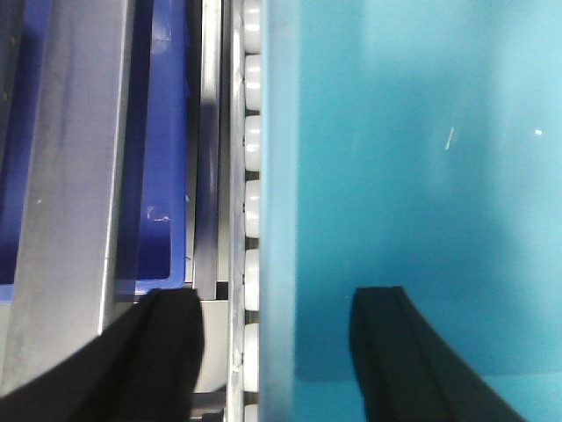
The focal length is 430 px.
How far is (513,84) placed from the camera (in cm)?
21.6

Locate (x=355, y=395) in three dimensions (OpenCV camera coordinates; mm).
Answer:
(44, 103, 220)

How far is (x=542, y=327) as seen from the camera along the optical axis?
209 millimetres

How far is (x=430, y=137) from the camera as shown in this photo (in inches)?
8.27

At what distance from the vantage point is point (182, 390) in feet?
0.281

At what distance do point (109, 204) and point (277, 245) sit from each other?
110 mm

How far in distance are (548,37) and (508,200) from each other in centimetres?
8.2

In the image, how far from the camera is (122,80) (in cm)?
20.2

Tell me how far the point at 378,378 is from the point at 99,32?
0.626 ft

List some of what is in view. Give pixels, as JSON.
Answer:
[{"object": "dark blue bin", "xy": [162, 132]}]

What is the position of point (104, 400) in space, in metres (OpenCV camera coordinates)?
(-0.026, 0.034, 0.070)

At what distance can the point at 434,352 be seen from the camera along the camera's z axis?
0.271 ft

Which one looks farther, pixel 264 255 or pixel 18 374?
pixel 18 374

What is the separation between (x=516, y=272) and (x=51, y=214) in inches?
8.41

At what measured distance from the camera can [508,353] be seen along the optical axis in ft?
0.671

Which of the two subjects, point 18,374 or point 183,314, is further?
point 18,374

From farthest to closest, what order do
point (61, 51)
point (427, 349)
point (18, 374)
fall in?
1. point (61, 51)
2. point (18, 374)
3. point (427, 349)

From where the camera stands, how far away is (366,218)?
0.676 ft
